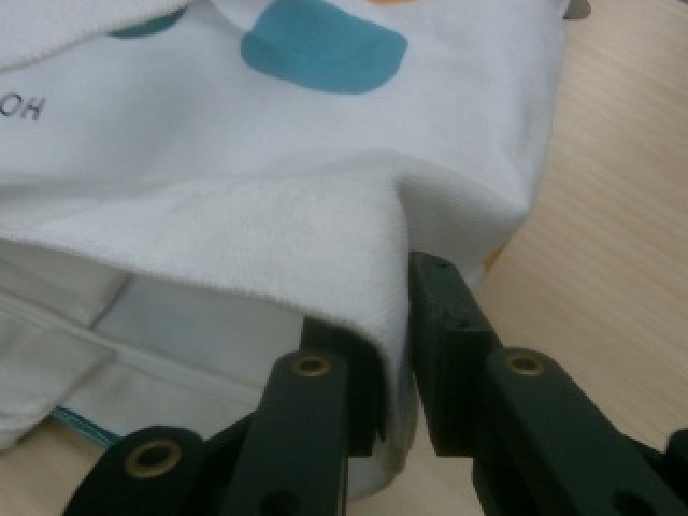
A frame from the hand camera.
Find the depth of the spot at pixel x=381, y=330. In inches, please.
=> The depth is 3.2 inches.
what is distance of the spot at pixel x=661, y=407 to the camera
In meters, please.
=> 0.192 meters from the camera.
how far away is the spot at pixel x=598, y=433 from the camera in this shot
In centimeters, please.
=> Somewhere near 5.5 centimeters.
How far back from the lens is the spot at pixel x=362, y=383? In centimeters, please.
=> The camera is 8.0 centimeters from the spot at pixel x=362, y=383.
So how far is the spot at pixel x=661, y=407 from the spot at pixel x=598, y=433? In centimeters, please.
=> It's about 17.5 centimeters.
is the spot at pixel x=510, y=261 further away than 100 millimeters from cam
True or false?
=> True
